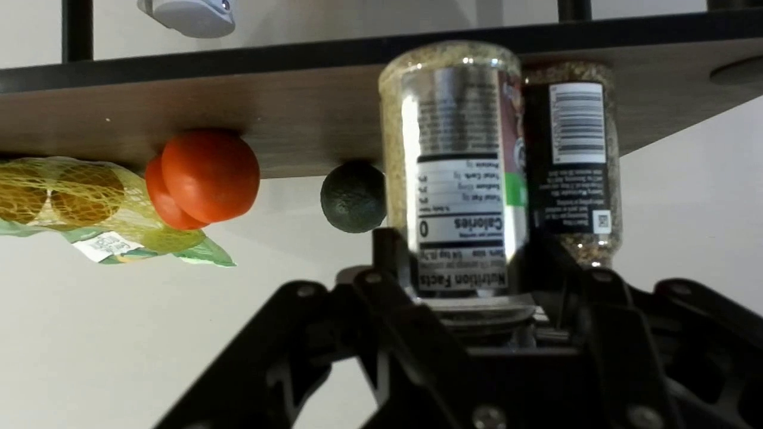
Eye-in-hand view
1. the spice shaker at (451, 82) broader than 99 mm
No.
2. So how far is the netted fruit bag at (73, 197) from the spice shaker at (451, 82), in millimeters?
About 332 mm.
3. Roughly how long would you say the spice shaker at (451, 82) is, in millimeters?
About 95 mm.
